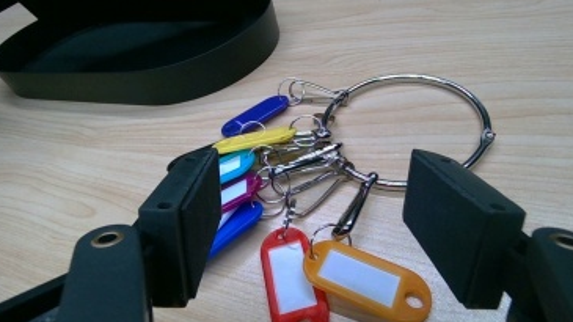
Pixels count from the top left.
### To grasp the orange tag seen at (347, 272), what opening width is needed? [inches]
About 0.8 inches

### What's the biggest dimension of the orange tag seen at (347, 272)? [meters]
About 0.047 meters

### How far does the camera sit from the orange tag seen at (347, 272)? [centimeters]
About 12.7 centimeters

